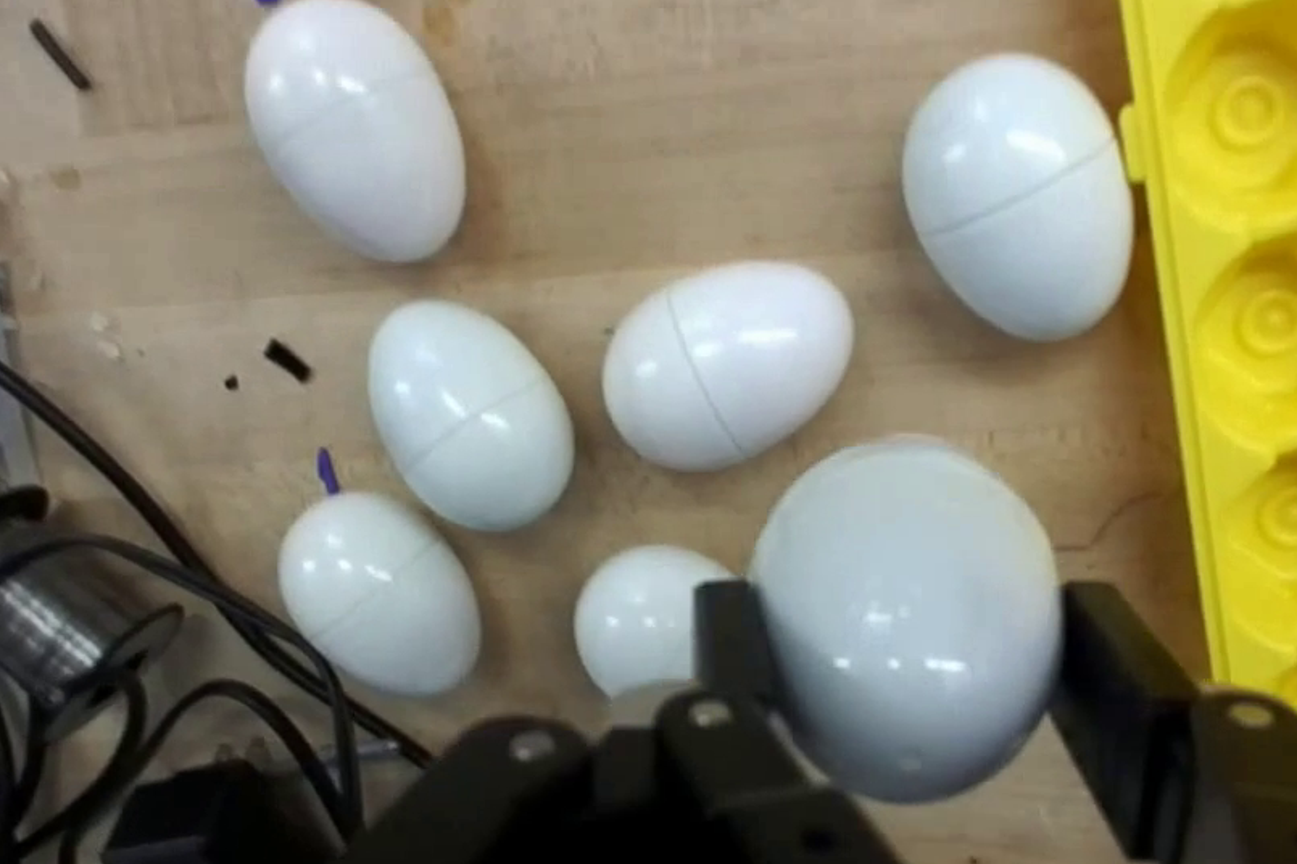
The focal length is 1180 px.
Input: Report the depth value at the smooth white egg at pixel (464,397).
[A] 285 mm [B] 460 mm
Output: A
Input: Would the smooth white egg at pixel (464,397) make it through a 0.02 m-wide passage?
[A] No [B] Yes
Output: A
